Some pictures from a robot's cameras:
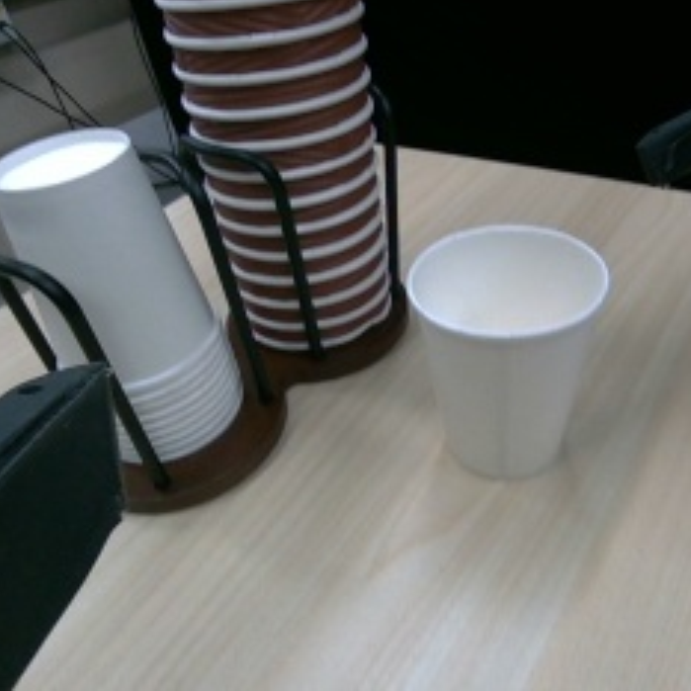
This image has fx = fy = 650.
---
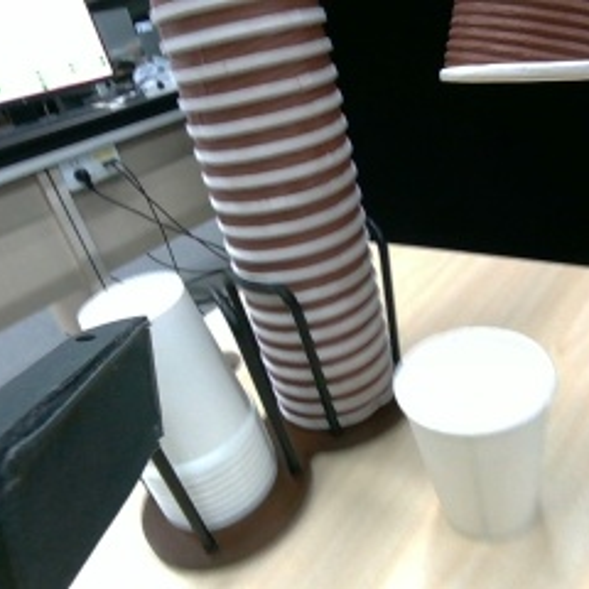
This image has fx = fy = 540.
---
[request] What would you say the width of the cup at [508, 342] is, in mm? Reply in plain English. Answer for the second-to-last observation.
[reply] Looks like 60 mm.
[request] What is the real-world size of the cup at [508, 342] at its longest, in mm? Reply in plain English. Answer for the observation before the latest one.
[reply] around 106 mm
